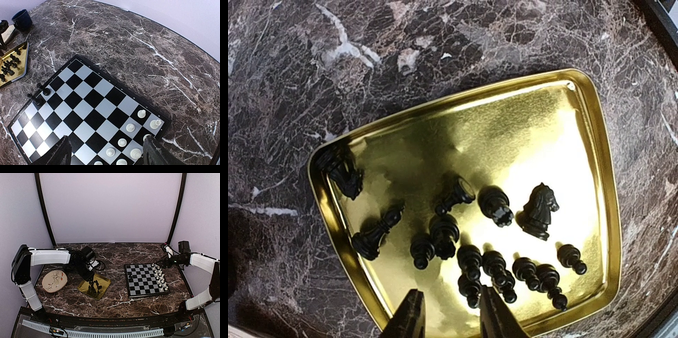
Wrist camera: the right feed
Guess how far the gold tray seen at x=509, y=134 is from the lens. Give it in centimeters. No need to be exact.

14 centimeters

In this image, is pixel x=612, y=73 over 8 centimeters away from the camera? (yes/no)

yes

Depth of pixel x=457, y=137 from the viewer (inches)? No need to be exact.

5 inches

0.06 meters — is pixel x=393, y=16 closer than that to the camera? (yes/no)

no

